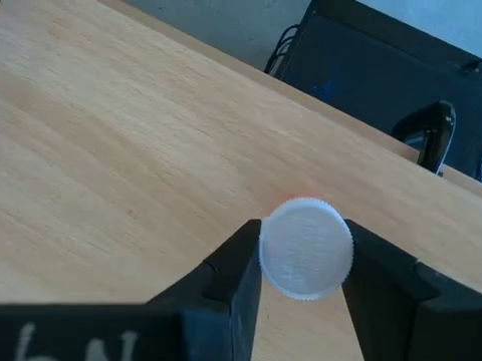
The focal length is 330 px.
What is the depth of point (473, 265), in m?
0.144
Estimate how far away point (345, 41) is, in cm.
58.7
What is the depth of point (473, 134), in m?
0.582
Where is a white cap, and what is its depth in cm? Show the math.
Location: (304, 237)
Opposite edges: (306, 198), (306, 299)
Apparent size = 299 - 198 = 101 px
True size ~ 2.8 cm
Depth = focal length * true size / apparent size = 330 * 2.8 / 101 = 9.1 cm
